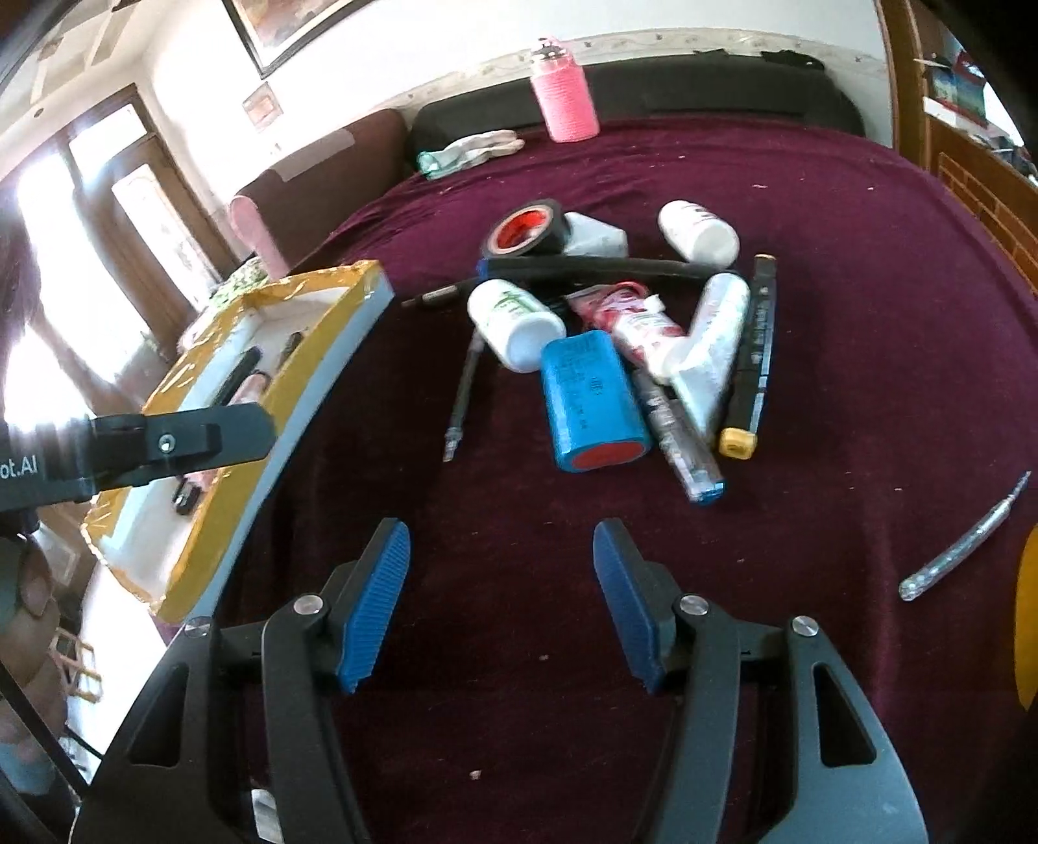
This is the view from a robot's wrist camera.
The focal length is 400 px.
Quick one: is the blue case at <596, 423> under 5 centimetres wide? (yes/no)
yes

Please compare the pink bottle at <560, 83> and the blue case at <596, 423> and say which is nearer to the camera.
blue case

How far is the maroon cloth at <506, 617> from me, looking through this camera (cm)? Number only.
13.0

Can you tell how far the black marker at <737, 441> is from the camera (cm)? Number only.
13.1

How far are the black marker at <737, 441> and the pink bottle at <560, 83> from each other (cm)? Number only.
58.6

